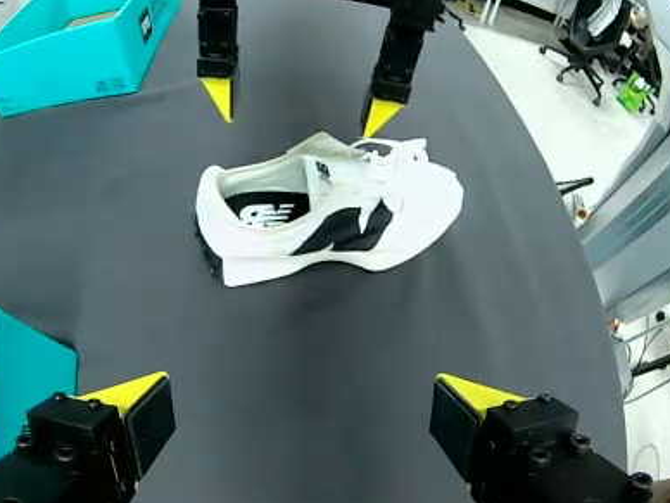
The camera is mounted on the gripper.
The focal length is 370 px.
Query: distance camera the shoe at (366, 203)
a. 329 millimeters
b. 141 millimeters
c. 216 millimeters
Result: a
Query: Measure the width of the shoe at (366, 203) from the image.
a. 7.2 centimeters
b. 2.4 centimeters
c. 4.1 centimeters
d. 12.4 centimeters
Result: d
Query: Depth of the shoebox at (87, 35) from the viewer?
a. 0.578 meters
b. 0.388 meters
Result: b
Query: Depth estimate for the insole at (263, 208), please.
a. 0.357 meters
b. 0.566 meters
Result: a
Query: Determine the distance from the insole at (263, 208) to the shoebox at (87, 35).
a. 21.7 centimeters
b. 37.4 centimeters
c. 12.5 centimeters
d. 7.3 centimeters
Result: b
